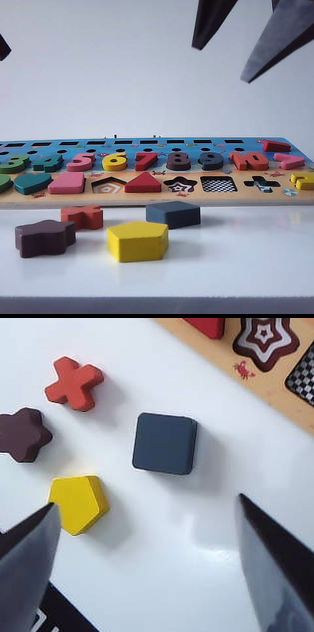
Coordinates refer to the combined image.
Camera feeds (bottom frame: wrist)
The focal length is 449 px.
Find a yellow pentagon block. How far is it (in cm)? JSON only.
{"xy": [79, 503], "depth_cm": 26.7}
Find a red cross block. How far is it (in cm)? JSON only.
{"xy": [75, 384], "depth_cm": 27.3}
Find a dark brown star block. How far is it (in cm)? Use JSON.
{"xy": [21, 434], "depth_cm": 28.1}
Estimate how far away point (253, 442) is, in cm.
25.2
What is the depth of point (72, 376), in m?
0.274
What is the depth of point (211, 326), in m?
0.244
